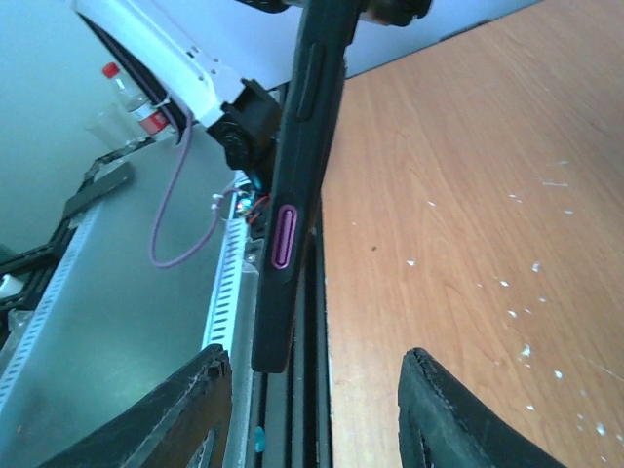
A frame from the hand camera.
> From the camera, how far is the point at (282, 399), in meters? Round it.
~0.37 m.
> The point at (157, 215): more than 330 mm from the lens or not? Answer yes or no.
Yes.
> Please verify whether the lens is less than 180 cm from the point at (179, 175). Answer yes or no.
Yes.
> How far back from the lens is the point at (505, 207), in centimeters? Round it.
~39 cm.
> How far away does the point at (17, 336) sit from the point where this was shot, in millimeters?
~615 mm.
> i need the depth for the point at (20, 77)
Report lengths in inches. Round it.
~34 in.
